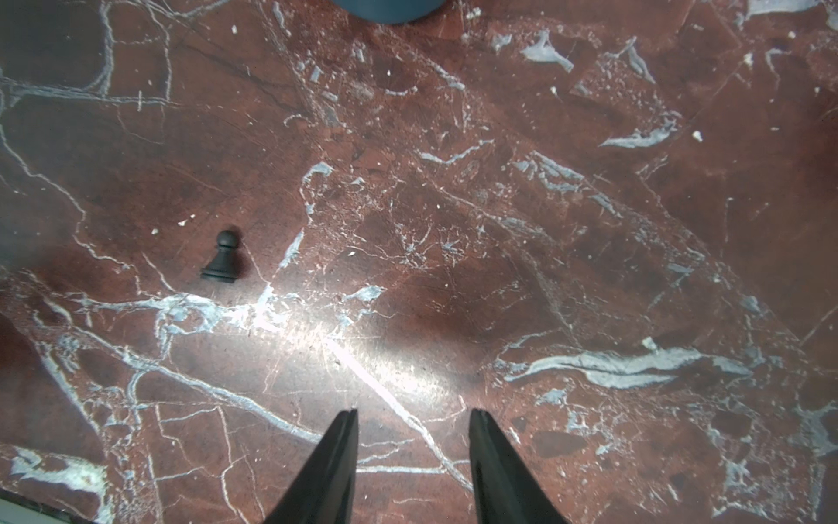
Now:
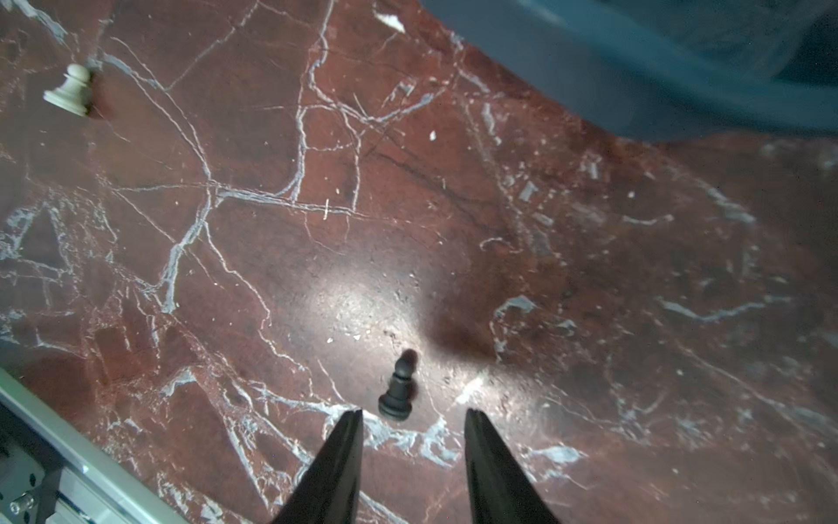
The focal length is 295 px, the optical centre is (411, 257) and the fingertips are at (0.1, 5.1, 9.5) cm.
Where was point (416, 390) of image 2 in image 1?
[243, 264]
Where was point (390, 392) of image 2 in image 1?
[213, 261]
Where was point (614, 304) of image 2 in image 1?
[389, 159]
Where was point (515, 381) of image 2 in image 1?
[325, 237]
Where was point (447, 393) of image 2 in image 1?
[271, 261]
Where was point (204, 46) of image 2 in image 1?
out of view
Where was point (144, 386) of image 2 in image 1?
out of view
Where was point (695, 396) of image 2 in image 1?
[450, 223]
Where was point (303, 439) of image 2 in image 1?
[134, 343]
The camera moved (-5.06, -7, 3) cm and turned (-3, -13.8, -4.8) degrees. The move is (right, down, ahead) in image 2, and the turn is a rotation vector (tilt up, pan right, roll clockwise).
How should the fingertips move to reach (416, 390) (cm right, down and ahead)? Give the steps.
In image 1: (243, 264)
Lens distortion: small
Corrected for the turn = (243, 264) rotated by (3, 13.8, 4.8) degrees = (328, 239)
Shift in y = 239 − 390 = -151 px
Pixels from centre = 239 − 257 = -18 px
Depth = (focal length × move down − pixels from centre × move ahead) / shift = (295 × (-7) − (-18) × 3) / (-151) = (-2065 − (-54)) / (-151) = -2011 / (-151) = 13.3 cm
Right of the camera ≈ 0.2 cm
Down from the camera ≈ 5.6 cm
Offset = (right, down, depth) − fingertips = (0.2, 5.6, 13.3) − (0.1, 5.1, 9.5) = (0.1, 0.5, 3.8) cm
If I closed now, would that point be between the fingertips? no
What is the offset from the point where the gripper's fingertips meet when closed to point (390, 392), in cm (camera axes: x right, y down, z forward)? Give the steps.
In image 1: (213, 261)
Lens distortion: small
Corrected for the turn = (213, 261) rotated by (3, 13.8, 4.8) degrees = (304, 234)
Shift in y = 234 − 392 = -158 px
Pixels from centre = 234 − 257 = -23 px
Depth = (focal length × move down − pixels from centre × move ahead) / shift = (295 × (-7) − (-23) × 3) / (-158) = (-2065 − (-69)) / (-158) = -1996 / (-158) = 12.6 cm
Right of the camera ≈ -0.9 cm
Down from the camera ≈ 5.4 cm
Offset = (right, down, depth) − fingertips = (-0.9, 5.4, 12.6) − (0.1, 5.1, 9.5) = (-1.0, 0.3, 3.1) cm
If I closed now, would that point be between the fingertips? no
